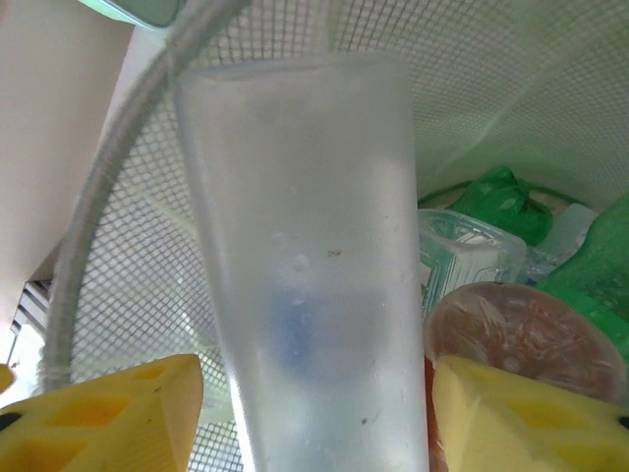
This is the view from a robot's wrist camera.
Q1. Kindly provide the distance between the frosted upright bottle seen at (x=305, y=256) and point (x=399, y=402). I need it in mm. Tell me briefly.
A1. 42 millimeters

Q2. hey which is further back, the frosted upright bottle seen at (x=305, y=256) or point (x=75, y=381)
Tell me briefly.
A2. Farther: point (x=75, y=381)

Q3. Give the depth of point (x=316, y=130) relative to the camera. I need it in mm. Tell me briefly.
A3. Maybe 80 millimeters.

